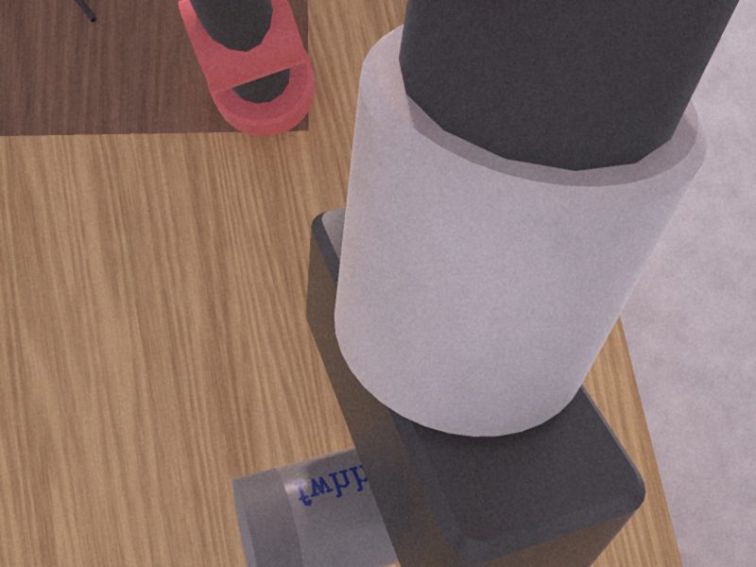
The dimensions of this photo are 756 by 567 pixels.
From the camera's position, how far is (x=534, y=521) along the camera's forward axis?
16.8cm

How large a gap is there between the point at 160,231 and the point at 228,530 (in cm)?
27.9

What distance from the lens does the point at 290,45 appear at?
562 millimetres

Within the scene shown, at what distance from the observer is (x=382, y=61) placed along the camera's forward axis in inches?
5.71

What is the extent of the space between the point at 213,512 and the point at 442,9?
1.963 feet

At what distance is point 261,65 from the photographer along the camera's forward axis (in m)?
0.570

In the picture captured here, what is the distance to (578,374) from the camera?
0.568 feet

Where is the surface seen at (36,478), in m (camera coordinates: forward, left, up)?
(0.645, 0.304, -0.174)

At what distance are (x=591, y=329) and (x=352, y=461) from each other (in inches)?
5.08

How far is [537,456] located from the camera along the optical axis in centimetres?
17.9

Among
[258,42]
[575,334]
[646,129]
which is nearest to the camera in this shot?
[646,129]

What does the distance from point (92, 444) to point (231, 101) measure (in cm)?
33.4

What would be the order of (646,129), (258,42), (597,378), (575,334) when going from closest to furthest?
(646,129), (575,334), (258,42), (597,378)

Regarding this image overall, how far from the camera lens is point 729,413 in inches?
50.70

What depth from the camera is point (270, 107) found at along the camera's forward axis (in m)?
0.656

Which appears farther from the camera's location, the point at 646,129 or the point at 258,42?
the point at 258,42

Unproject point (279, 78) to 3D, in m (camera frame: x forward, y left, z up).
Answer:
(0.630, 0.086, 0.178)

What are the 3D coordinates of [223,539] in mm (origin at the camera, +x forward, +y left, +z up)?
(638, 136, -226)

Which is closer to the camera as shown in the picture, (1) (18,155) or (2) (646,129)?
(2) (646,129)

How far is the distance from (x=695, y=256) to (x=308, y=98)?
3.056 ft

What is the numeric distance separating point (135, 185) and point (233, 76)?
17.6cm

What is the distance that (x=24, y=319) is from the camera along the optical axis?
66.4cm
